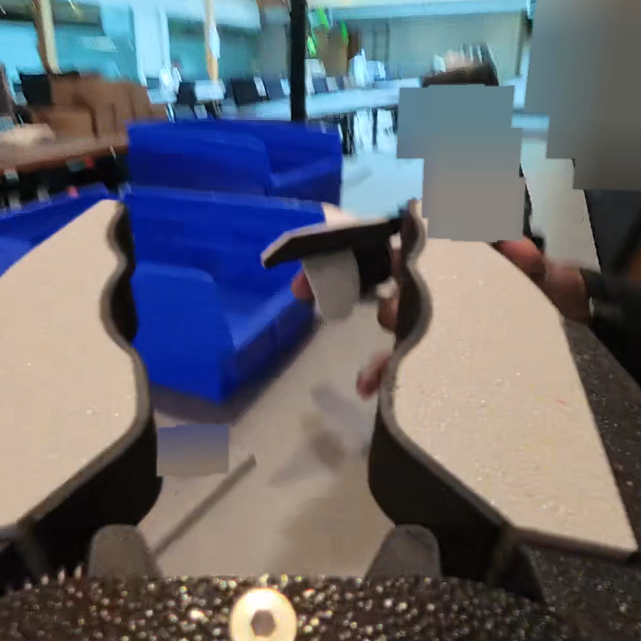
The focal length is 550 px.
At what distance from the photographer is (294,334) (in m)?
0.50

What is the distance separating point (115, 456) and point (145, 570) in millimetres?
15

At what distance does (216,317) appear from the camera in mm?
370

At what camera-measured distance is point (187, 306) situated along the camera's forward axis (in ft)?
1.23

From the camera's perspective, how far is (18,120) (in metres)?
2.85

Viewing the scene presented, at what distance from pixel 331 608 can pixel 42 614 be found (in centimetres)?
2.6

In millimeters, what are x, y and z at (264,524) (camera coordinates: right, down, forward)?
(-33, 106, 313)

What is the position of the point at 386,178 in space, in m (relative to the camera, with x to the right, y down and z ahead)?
(0.192, -0.449, 1.679)

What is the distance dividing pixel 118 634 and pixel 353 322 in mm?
493

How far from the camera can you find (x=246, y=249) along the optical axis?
1.875ft

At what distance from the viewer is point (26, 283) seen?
92 millimetres

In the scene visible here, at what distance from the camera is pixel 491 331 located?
91 mm

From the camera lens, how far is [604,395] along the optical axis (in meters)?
0.08

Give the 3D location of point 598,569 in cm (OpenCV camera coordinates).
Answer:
(2.8, 2.5, 6.4)

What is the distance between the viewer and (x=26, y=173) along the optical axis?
2.04 meters
